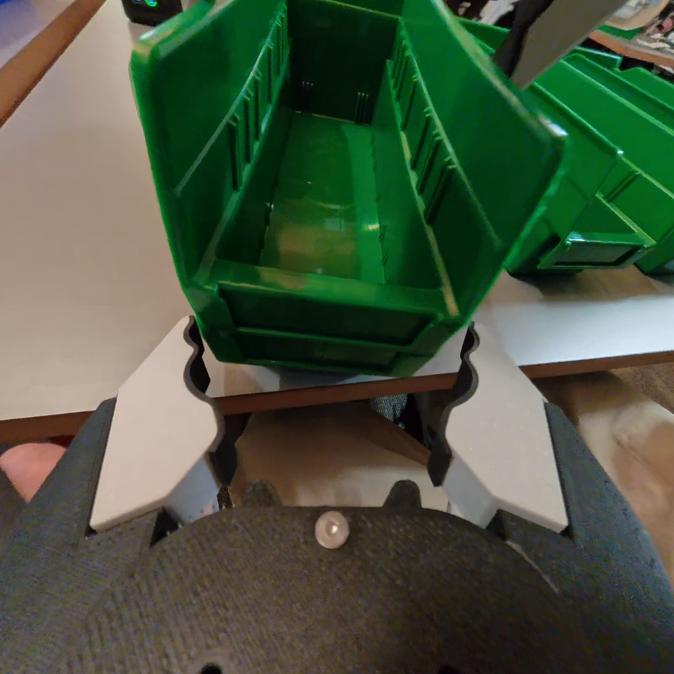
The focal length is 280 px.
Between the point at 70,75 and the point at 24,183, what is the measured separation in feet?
0.629

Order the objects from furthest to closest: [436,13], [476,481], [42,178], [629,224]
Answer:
[629,224] > [42,178] > [436,13] > [476,481]

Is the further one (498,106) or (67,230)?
(67,230)

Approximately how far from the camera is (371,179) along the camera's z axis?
23.3 centimetres

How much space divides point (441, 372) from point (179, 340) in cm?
15.1

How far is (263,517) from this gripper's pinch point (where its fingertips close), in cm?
11.2

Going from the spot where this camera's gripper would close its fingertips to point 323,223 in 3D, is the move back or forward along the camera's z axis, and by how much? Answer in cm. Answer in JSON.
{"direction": "forward", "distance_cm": 4.7}

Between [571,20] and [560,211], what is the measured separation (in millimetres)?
156

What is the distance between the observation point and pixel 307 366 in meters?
0.132

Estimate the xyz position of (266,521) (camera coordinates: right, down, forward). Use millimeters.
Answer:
(-13, 33, 51)

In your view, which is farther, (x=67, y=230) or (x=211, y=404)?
(x=67, y=230)

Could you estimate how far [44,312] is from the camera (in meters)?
0.158

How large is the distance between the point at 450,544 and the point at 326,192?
0.735 ft

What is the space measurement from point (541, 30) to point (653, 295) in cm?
32.3

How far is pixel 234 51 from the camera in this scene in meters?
0.102

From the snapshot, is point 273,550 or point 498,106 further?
point 498,106

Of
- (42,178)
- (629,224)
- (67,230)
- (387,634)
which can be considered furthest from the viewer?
(629,224)

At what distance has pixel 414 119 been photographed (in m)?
0.160

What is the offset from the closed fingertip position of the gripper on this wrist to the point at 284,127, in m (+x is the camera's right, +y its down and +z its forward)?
(-0.041, -0.150, 0.070)

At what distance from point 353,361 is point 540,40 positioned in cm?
11.8

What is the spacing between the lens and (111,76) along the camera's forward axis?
309mm

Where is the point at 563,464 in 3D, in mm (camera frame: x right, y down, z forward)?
(52, 29, 65)

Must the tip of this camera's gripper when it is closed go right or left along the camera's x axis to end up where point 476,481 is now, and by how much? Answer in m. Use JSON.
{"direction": "right", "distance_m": 0.031}

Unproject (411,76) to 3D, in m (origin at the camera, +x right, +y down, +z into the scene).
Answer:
(0.045, -0.156, 0.169)

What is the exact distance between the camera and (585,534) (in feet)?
0.175

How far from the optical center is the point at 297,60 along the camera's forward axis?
245mm

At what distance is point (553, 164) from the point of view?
0.224 feet
